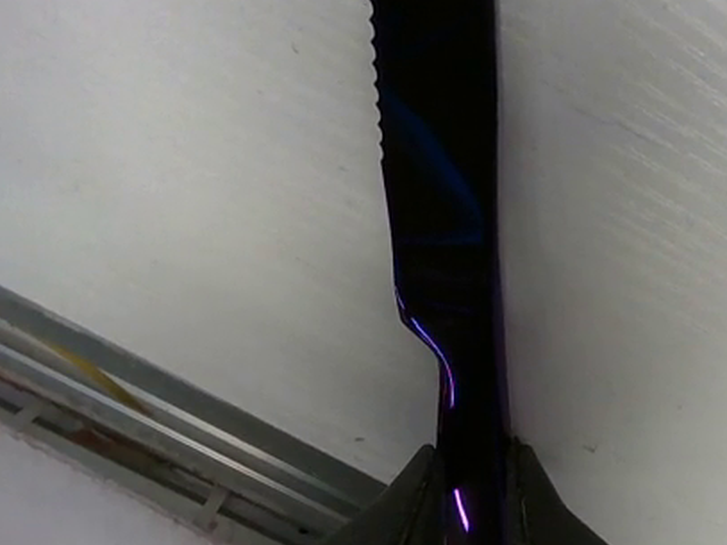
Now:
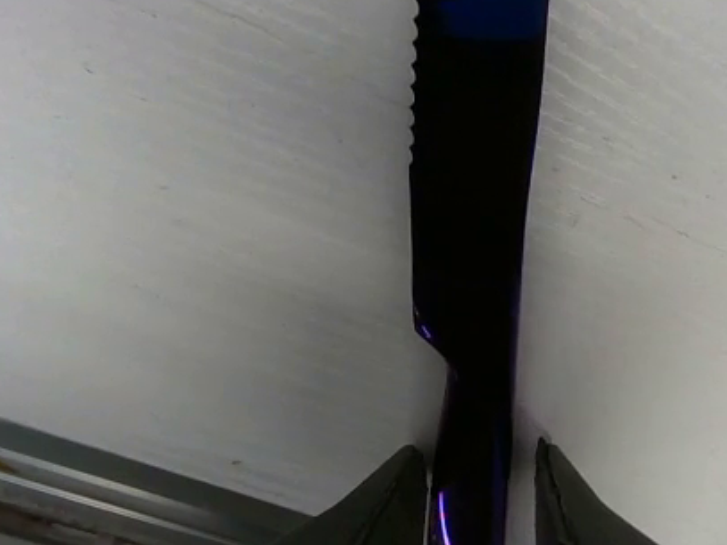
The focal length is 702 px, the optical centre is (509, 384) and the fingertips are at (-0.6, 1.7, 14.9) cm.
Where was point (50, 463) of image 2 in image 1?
[180, 410]
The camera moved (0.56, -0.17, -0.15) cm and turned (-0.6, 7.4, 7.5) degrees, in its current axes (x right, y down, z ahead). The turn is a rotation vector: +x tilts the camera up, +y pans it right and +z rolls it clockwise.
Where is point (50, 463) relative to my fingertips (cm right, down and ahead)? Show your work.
Same point in image 1: (180, 410)
Lens distortion: too large to triangulate
Estimated depth ≈ 14.3 cm
Right of the camera ≈ -9.5 cm
Down from the camera ≈ 1.6 cm
Offset = (right, down, depth) - fingertips = (-9.5, 1.6, 14.3) - (-0.6, 1.7, 14.9) = (-8.9, -0.1, -0.6) cm
Between the fingers? no
